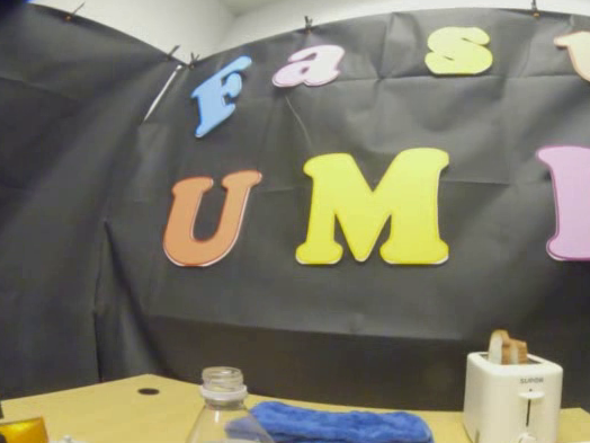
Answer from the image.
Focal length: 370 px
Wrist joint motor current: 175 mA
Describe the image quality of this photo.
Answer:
The scene is lit well enough to see, but the image is a little soft and low in resolution.
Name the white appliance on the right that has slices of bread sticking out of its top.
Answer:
A toaster
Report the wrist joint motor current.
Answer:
175 mA
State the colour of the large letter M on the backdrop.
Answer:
Yellow
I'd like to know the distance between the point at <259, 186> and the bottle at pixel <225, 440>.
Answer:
Around 87.1 cm
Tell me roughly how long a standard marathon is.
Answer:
A standard marathon is about 42.2 kilometres long.
